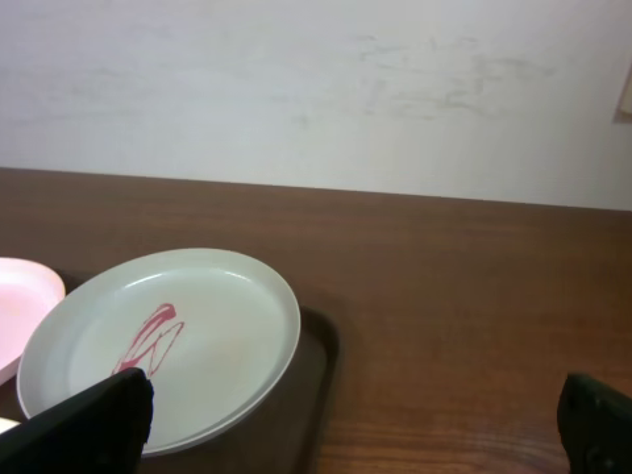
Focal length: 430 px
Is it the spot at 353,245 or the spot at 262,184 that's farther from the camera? The spot at 262,184.
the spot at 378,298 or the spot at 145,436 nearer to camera The spot at 145,436.
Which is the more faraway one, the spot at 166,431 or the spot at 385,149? The spot at 385,149.
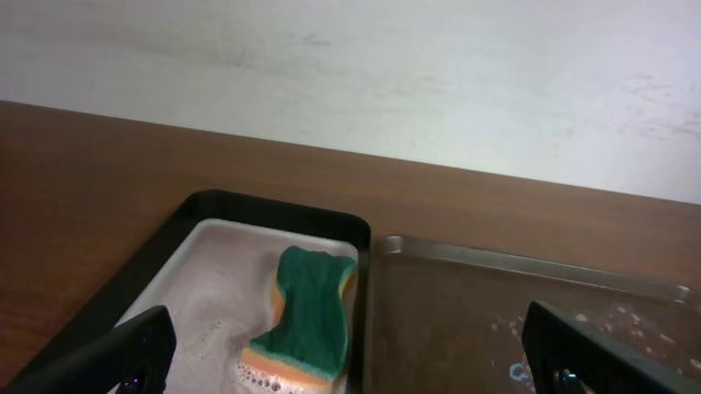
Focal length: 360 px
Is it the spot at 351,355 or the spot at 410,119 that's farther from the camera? The spot at 410,119.
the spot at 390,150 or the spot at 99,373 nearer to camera The spot at 99,373.
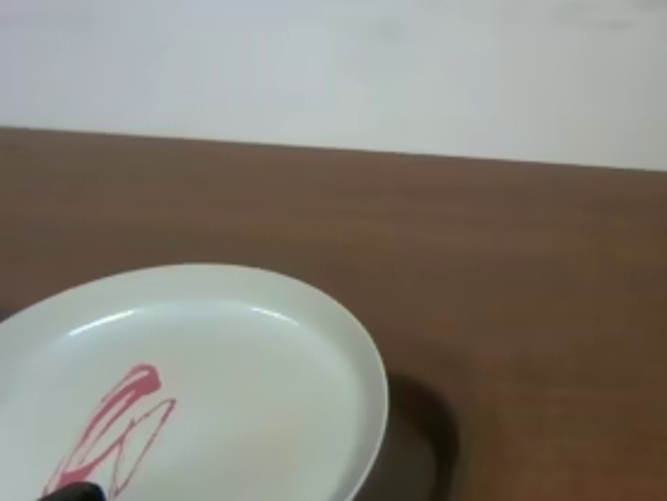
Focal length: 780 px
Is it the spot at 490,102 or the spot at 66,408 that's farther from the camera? The spot at 490,102.
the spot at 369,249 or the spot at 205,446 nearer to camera The spot at 205,446.
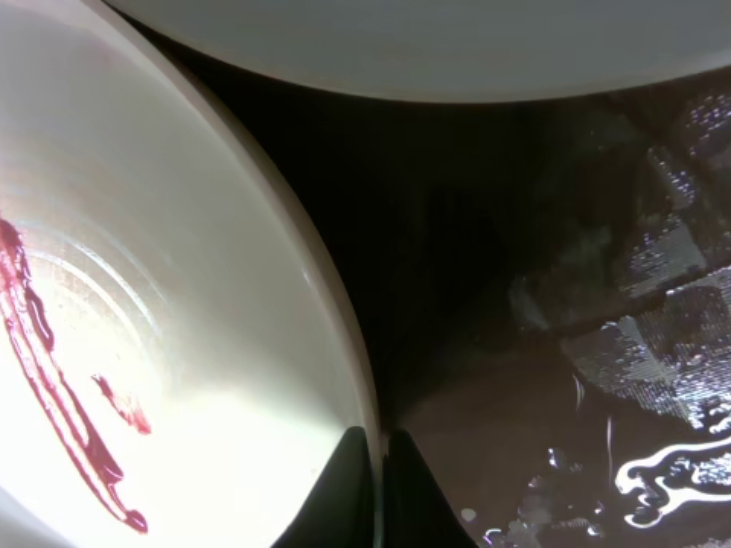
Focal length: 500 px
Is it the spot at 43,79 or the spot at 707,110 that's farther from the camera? The spot at 43,79.
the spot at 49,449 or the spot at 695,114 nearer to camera The spot at 695,114.
